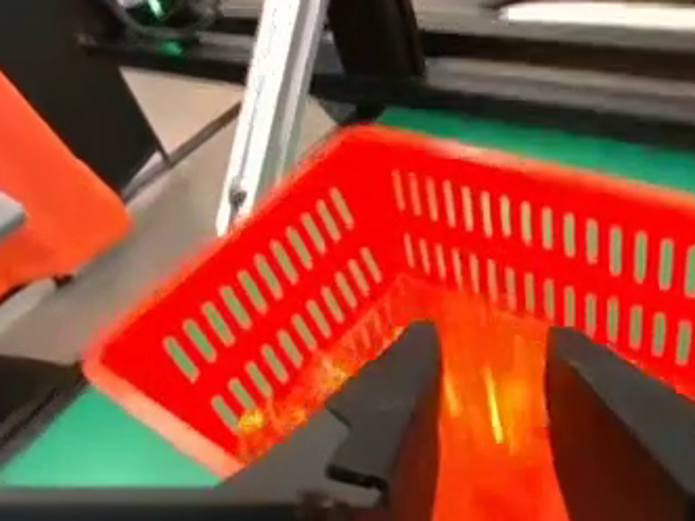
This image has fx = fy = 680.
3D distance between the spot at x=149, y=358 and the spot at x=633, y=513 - 14.6 centimeters
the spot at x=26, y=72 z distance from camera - 168.2 centimeters
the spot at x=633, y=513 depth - 6.6 centimeters
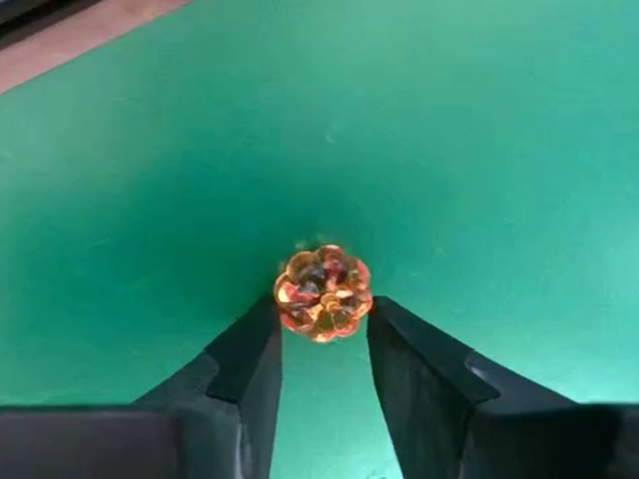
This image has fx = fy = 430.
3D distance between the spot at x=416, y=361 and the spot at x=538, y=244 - 6.8 centimeters
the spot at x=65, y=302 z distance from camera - 9.2 centimeters
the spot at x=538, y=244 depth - 12.4 centimeters
